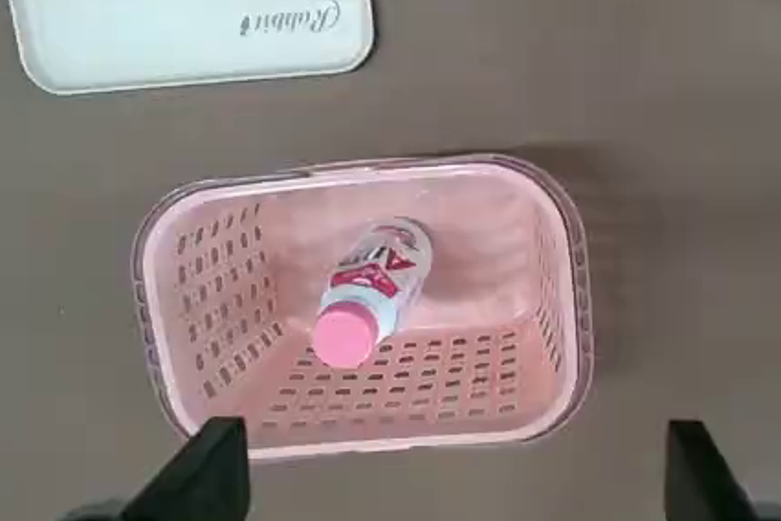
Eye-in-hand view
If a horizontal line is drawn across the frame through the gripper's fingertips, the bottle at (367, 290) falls above it.
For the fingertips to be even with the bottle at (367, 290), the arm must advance 30.4 cm.
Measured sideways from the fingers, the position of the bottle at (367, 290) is 8.3 cm to the left.
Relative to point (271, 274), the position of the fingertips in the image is lower.
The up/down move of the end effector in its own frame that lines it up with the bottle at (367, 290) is 4.8 cm down.
